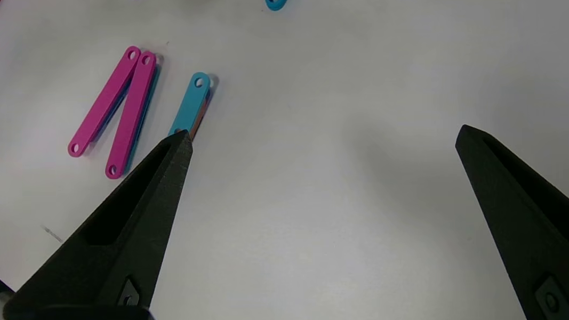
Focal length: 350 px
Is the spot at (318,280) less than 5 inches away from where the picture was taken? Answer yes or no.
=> No.
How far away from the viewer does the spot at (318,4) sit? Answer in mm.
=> 304 millimeters.
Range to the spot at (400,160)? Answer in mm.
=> 261 millimeters.
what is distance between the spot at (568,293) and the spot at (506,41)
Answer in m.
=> 0.237 meters.
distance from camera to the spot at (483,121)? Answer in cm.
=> 24.5 centimeters.
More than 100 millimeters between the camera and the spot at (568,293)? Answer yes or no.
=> No.
